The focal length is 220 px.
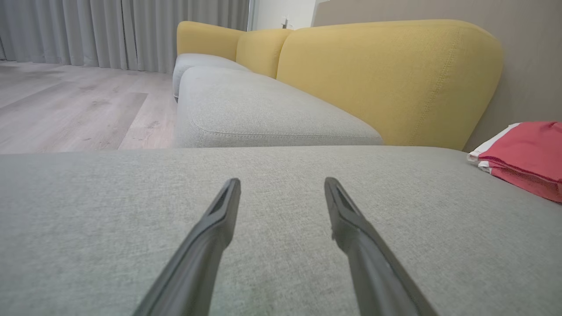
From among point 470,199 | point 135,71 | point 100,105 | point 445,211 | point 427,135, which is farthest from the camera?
point 135,71

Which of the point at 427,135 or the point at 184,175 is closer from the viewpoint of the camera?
the point at 184,175

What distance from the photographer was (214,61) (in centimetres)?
169.0

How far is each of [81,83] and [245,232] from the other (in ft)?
8.203

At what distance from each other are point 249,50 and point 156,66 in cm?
169.7

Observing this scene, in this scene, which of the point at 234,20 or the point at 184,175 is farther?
the point at 234,20

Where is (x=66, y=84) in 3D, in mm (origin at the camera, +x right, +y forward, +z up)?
(-1766, 1682, 685)

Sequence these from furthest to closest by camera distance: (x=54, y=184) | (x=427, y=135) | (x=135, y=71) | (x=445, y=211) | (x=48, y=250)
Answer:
1. (x=135, y=71)
2. (x=427, y=135)
3. (x=445, y=211)
4. (x=54, y=184)
5. (x=48, y=250)

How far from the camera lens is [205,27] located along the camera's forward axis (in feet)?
7.325

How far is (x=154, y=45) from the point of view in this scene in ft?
8.982

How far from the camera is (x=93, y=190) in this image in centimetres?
15.2

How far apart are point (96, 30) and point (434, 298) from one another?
3654 mm

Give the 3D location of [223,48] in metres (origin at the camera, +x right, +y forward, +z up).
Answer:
(-0.629, 2.315, 1.307)

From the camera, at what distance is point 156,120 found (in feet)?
4.288

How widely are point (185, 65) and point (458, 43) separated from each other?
1431 mm

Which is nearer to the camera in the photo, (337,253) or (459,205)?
(337,253)

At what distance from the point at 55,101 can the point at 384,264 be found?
6.561 feet

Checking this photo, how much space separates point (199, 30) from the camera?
2.206m

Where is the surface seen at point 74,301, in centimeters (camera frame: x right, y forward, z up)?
(-8.8, 8.6, -5.7)

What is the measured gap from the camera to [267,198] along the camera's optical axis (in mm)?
172

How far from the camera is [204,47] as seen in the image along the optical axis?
2.277 metres

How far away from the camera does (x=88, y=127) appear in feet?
3.525

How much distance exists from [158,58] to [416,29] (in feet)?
10.435
